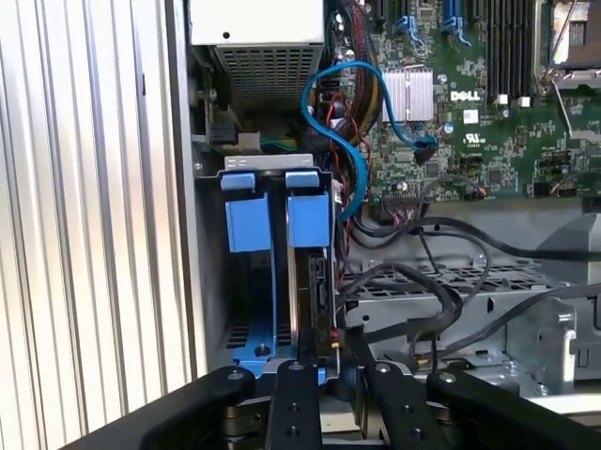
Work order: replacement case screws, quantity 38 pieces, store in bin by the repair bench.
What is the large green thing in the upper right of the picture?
It is a computer circuit board.

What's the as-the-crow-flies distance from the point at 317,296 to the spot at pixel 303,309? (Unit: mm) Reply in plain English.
Straight line: 10 millimetres.

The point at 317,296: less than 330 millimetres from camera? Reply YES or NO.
YES

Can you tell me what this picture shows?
It shows the inside of an opened Dell computer with a green circuit board, cables and blue plastic parts, with black gripper parts at the bottom and a ridged, pale metallic surface on the left.

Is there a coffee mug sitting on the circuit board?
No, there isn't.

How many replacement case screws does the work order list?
The work order lists 38 pieces.

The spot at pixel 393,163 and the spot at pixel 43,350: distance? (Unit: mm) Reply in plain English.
About 358 millimetres, straight-line.

